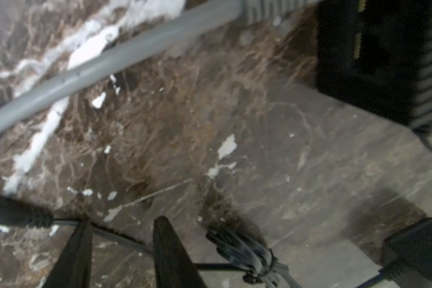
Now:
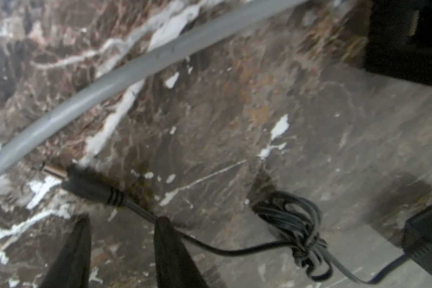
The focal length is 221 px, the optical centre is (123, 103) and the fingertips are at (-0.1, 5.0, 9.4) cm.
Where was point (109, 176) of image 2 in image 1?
[43, 193]
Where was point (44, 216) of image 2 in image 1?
out of view
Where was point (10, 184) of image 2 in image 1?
out of view
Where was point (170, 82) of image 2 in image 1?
[97, 102]
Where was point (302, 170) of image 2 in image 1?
[258, 189]
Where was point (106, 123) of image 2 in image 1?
[33, 142]
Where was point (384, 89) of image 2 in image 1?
[342, 109]
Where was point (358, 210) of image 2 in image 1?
[327, 229]
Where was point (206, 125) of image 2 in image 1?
[143, 144]
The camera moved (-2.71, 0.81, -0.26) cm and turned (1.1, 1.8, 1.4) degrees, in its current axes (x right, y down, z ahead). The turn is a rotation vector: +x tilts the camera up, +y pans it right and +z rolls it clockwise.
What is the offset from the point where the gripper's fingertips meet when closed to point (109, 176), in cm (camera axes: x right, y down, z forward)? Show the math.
Match in image 1: (43, 193)
Lens distortion: small
Without the rotation = (43, 193) rotated by (-1.1, -1.8, -1.4) degrees = (37, 201)
Shift in x = 37 - 109 = -72 px
Pixels from centre = 37 - 123 = -86 px
Depth = (focal length * move right - pixels from centre * move ahead) / shift = (221 * (-2.71) - (-86) * (-0.26)) / (-72) = (-598.91 - 22.36) / (-72) = -621.27 / (-72) = 8.6 cm
Right of the camera ~ -0.6 cm
Down from the camera ~ 2.7 cm
Offset = (right, down, depth) - fingertips = (-0.6, 2.7, 8.6) - (-0.1, 5.0, 9.4) = (-0.5, -2.3, -0.8) cm
Would closing now pinch that exact spot? no
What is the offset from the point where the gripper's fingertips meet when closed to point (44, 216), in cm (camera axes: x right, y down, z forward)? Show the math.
Match in image 1: out of view, so can't triangulate
Depth ~ 8.8 cm
Right of the camera ~ -3.2 cm
Down from the camera ~ 4.2 cm
Offset = (right, down, depth) - fingertips = (-3.2, 4.2, 8.8) - (-0.1, 5.0, 9.4) = (-3.1, -0.8, -0.6) cm
Would closing now pinch that exact spot? maybe
